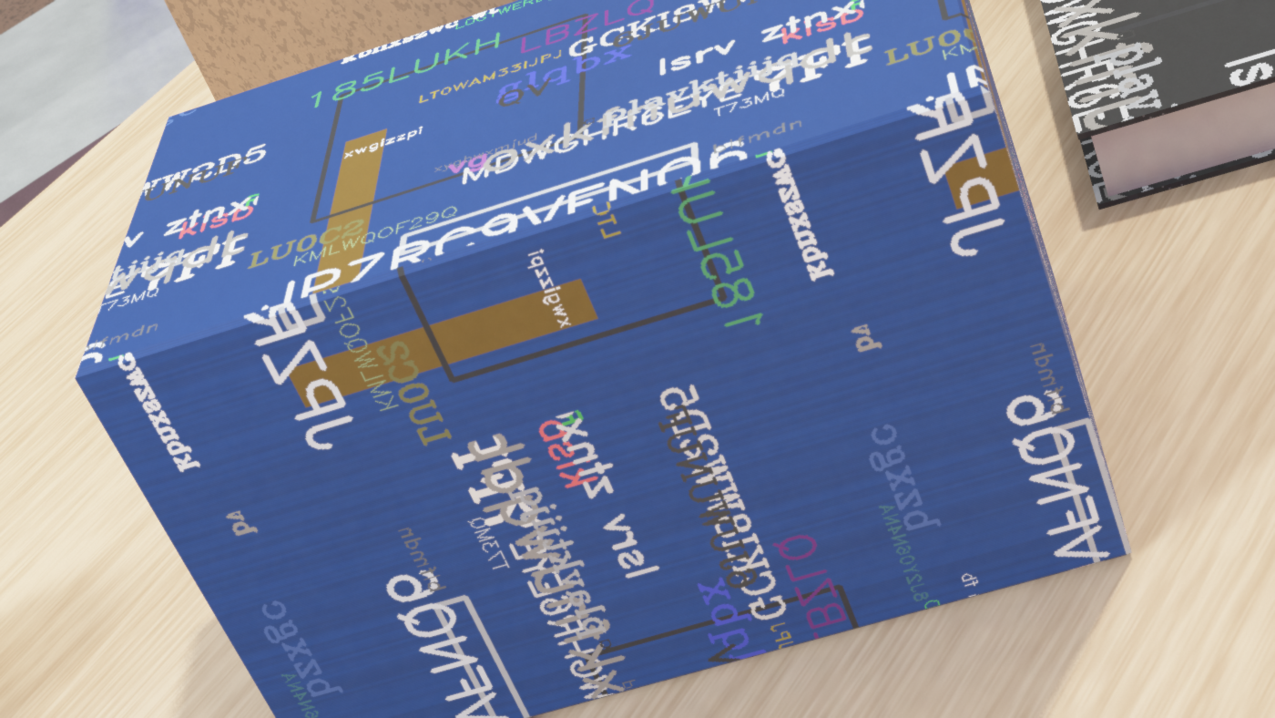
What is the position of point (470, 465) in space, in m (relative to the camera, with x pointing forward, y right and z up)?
(0.299, -0.021, -0.013)

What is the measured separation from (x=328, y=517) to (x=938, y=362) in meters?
0.08

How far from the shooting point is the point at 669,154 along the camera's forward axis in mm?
283

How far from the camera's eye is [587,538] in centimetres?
30.5

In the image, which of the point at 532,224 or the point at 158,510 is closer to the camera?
the point at 532,224

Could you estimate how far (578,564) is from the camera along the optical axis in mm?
307

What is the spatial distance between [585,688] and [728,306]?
0.209ft

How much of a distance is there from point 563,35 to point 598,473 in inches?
2.48

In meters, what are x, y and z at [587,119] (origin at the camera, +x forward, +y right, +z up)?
(0.298, -0.006, 0.030)

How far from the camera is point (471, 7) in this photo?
38.3 centimetres

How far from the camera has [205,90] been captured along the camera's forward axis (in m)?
0.55

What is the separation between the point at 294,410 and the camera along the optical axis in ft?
0.96

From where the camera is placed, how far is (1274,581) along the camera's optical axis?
294 mm

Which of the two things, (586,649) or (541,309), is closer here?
(541,309)

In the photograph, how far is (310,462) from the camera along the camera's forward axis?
0.30 meters

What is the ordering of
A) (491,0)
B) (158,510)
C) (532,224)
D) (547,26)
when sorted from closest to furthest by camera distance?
1. (532,224)
2. (158,510)
3. (547,26)
4. (491,0)

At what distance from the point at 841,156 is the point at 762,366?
31mm
